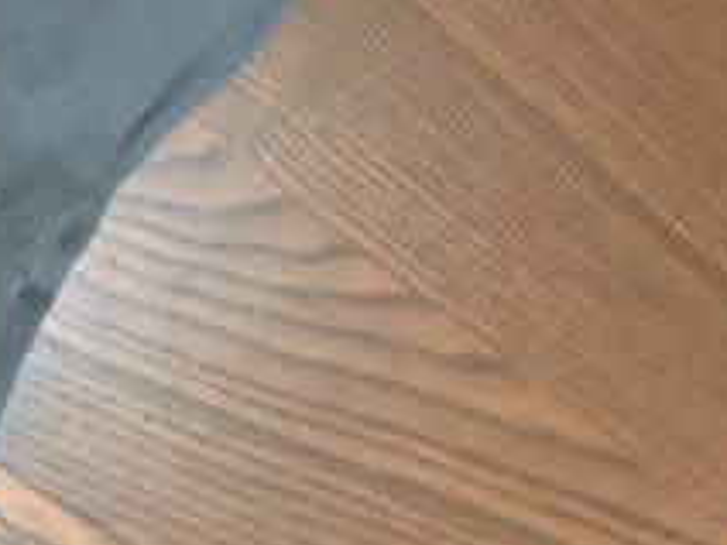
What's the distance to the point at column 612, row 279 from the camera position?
around 46.7 centimetres

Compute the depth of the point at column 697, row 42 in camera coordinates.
around 48.9 centimetres

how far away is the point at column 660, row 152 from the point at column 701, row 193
around 3.0 centimetres

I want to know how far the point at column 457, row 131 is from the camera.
around 42.0 centimetres

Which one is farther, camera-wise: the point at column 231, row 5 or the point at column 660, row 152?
the point at column 660, row 152

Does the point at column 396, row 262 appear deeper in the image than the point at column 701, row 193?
no

